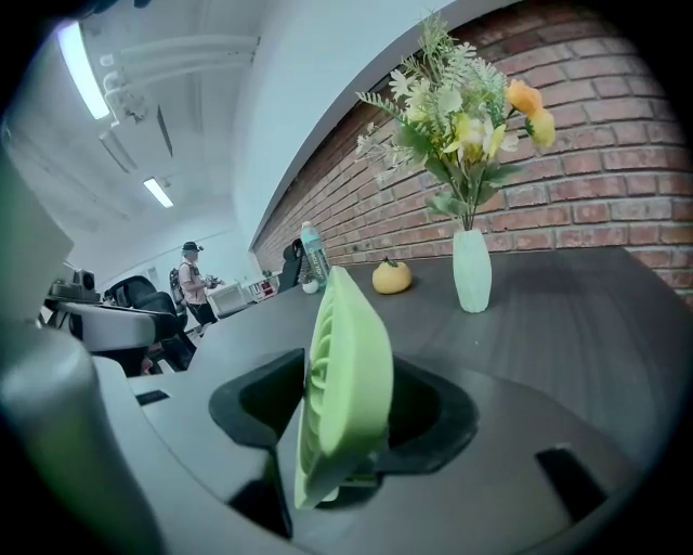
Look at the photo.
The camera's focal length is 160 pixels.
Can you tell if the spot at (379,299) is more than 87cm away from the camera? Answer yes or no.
No
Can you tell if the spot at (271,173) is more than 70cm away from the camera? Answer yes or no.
Yes
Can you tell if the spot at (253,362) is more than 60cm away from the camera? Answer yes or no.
No
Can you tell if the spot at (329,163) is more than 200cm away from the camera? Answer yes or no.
No
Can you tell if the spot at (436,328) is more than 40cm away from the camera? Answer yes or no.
No
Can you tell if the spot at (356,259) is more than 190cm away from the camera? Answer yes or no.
No
